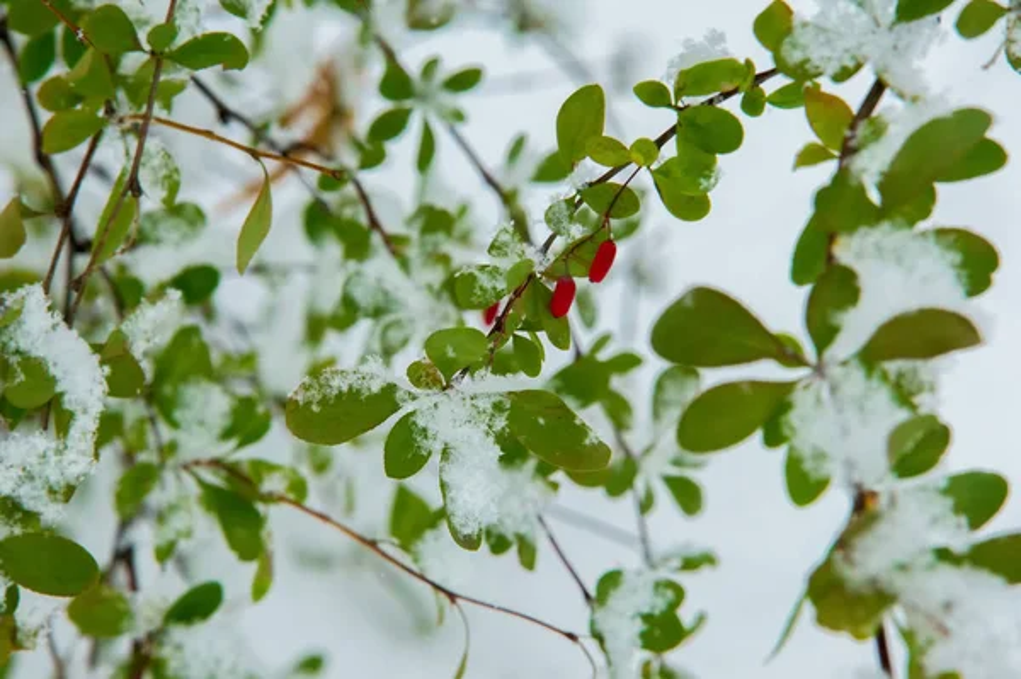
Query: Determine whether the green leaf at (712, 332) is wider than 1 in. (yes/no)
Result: no
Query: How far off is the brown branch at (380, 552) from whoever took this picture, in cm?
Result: 31.8
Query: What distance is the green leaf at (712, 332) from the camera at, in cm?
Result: 25.8
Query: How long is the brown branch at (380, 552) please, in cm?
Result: 11.2
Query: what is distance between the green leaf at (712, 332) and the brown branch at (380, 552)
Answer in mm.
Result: 108
